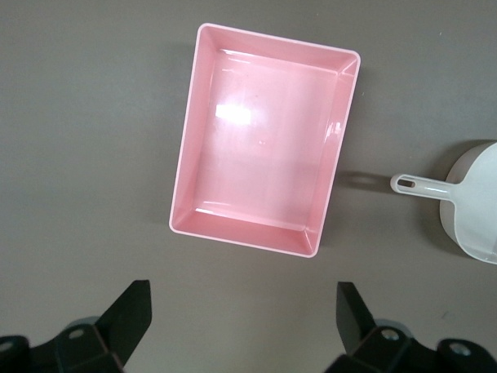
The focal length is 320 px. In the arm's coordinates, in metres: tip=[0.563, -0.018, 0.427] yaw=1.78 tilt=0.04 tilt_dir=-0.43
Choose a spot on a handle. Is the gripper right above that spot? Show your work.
Handle: pixel (416, 187)
Going straight down, the gripper lands at: (264, 186)
Offset right in the picture ≈ 0.250 m
Offset up in the picture ≈ 0.003 m
Picture right, in the arm's axes = (cos(yaw), sin(yaw)) = (cos(1.78), sin(1.78)) = (-0.208, 0.978)
Picture up, in the arm's axes = (-sin(yaw), cos(yaw)) = (-0.978, -0.208)
Move = offset right * picture right + offset up * picture up = 0.250 * (-0.208, 0.978) + 0.003 * (-0.978, -0.208) = (-0.055, 0.244) m
New position = tip + move = (0.563, -0.018) + (-0.055, 0.244) = (0.508, 0.226) m
Length of the move = sqrt((-0.055)^2 + 0.244^2) = 0.250 m
Lined up (within 0.02 m)? 0.250 >= 0.02, so no
